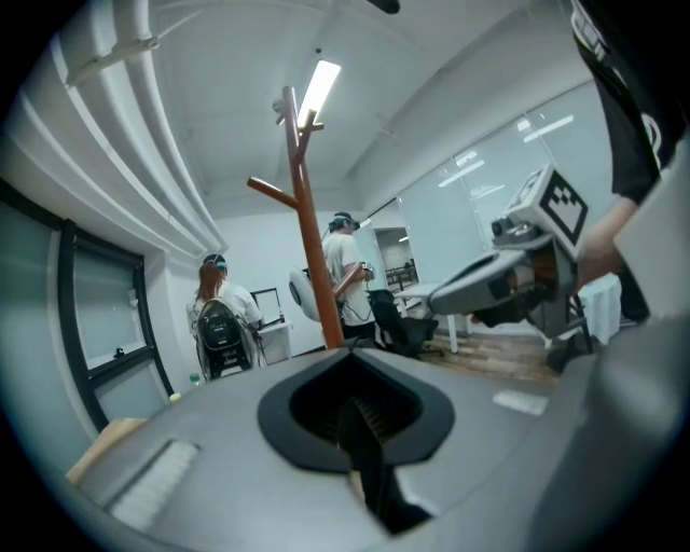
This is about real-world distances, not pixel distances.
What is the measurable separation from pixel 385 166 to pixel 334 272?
100.96 inches

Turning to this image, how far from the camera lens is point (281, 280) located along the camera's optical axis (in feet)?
8.400

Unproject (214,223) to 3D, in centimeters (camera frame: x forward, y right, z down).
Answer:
(145.0, -146.1, -53.8)

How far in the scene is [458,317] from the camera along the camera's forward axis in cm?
212.1

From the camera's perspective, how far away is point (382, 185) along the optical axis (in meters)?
2.864

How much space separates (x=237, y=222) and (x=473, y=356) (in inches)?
152.42

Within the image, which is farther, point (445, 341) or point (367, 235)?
point (367, 235)

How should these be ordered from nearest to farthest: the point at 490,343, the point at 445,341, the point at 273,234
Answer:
the point at 490,343 → the point at 445,341 → the point at 273,234

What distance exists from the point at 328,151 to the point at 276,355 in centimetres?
360.3

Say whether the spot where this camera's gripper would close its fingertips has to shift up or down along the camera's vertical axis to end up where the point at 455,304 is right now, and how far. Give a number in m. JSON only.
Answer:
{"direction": "up", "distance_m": 0.026}

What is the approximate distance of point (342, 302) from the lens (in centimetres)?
115.5

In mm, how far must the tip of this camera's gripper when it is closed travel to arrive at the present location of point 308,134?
354

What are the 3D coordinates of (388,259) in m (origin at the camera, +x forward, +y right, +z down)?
(3.576, 0.928, -0.301)

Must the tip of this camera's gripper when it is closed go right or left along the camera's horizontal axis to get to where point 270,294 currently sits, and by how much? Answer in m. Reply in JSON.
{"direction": "left", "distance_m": 1.053}

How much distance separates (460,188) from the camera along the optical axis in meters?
1.751

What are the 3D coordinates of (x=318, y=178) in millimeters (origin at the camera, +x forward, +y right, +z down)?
(3147, -610, -2007)

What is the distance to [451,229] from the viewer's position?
202.6 cm

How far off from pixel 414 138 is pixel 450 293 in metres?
2.935

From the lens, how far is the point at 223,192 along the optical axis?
2.284 m

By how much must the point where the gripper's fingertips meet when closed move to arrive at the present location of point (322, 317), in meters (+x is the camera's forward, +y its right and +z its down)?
(0.154, -0.049, 0.022)

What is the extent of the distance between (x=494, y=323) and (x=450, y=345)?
7.745 ft

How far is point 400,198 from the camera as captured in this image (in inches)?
103.25

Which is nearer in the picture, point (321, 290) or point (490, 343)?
point (321, 290)

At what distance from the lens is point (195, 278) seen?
1875mm

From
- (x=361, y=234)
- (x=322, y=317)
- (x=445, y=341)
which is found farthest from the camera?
(x=361, y=234)

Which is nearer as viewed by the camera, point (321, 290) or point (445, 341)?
point (321, 290)

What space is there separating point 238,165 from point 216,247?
56.28 inches
